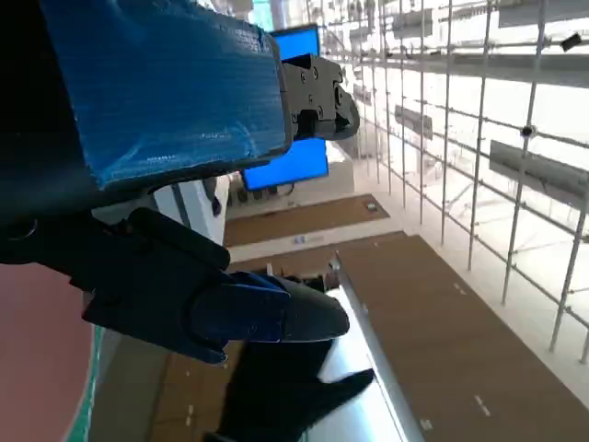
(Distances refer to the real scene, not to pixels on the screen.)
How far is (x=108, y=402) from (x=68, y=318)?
1999mm

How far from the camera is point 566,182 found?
2634mm

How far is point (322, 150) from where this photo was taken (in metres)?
1.505

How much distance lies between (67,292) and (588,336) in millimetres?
3309

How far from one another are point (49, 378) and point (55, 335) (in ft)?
0.109

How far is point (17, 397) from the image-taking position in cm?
26.6

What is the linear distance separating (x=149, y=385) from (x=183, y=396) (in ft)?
0.816

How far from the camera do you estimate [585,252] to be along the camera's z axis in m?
2.662

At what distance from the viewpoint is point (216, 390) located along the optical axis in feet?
8.283

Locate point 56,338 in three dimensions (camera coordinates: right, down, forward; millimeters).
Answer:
(-198, 96, 299)

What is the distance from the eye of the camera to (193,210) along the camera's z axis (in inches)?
47.86

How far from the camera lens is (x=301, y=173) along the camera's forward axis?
1.536 metres

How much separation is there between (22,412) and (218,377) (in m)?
2.592

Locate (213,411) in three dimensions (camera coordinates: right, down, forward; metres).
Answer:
(-0.526, 1.244, 2.376)

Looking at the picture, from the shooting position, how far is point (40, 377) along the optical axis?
28.1 cm

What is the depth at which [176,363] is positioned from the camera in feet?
9.213

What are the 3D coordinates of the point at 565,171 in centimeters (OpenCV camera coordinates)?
(199.9, -38.0, 262.4)

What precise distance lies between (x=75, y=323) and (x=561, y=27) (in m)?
3.143
